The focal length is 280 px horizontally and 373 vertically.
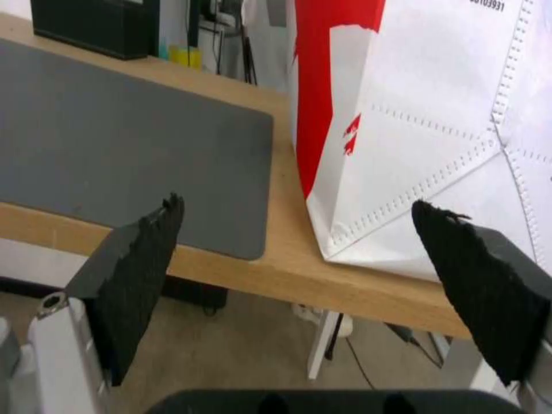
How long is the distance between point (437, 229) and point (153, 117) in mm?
393

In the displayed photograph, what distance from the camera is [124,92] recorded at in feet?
1.501

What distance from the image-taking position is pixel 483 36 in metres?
0.181

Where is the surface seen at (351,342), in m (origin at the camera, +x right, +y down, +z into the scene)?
(0.346, 0.469, 1.255)

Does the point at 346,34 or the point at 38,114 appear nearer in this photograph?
the point at 346,34

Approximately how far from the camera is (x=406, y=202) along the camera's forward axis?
0.683 ft

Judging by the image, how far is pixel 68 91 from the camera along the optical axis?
1.316ft

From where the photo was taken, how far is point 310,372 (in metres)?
1.079

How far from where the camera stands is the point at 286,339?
120.1 centimetres

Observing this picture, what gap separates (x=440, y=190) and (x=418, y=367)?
1299mm

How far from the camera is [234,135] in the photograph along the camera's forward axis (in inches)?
16.74

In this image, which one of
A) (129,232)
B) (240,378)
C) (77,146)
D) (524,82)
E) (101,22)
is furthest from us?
(240,378)

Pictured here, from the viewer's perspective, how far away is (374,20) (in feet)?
0.611

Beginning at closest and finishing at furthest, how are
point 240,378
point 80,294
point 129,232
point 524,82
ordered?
point 80,294 → point 129,232 → point 524,82 → point 240,378

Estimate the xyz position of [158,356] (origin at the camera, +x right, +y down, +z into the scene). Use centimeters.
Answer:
(-42.9, 41.6, 101.5)

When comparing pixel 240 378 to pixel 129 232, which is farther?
pixel 240 378

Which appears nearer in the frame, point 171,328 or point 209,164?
point 209,164

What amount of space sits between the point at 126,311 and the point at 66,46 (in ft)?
2.452

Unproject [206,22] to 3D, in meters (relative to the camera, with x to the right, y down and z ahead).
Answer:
(-0.445, -0.881, 1.783)

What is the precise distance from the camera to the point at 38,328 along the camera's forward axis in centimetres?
6.6

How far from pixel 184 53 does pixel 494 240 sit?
43.96 inches

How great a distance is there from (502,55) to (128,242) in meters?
0.235

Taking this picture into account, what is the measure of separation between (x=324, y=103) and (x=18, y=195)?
0.248 metres
